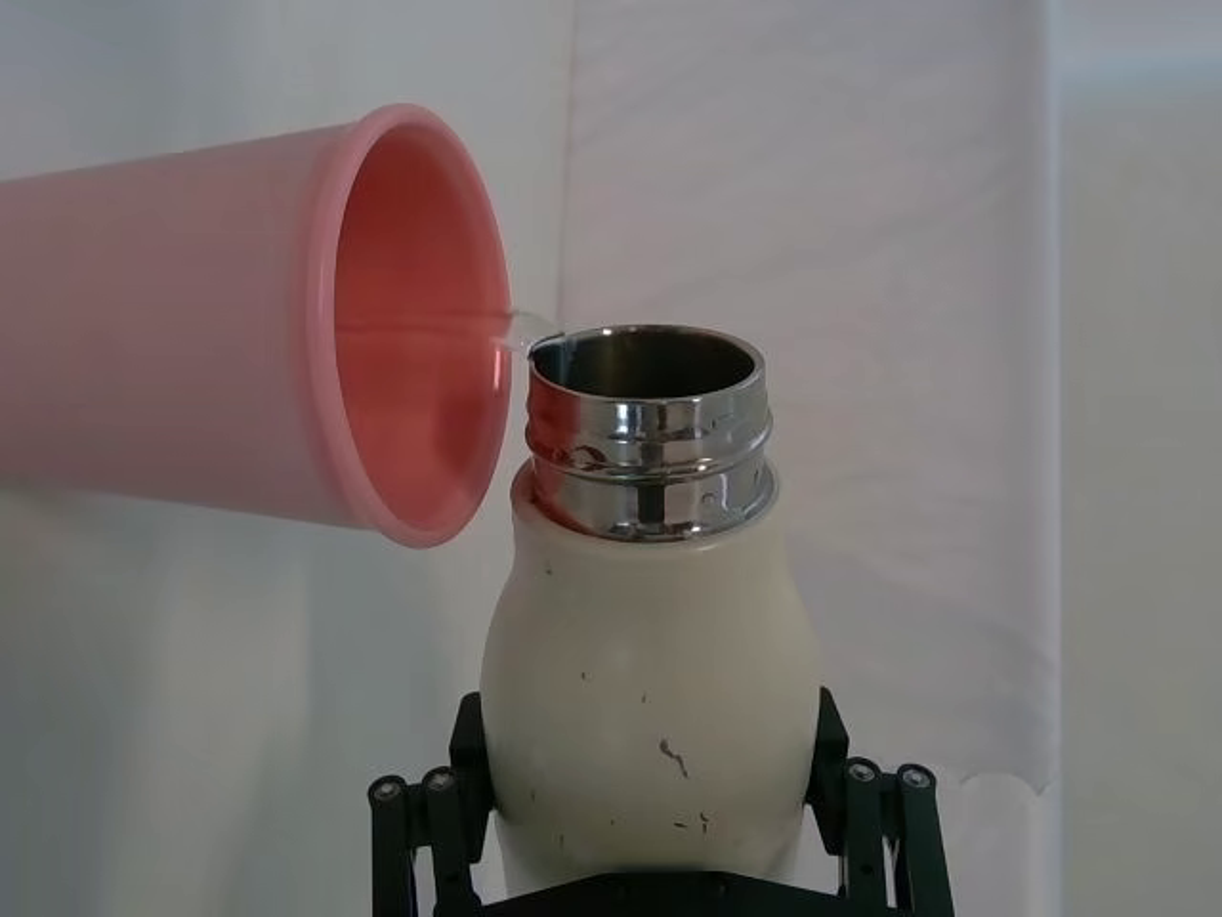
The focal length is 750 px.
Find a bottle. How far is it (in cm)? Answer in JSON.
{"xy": [652, 679], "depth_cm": 12.5}
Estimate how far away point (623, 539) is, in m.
0.121
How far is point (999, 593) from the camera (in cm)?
40.6
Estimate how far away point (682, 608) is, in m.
0.123
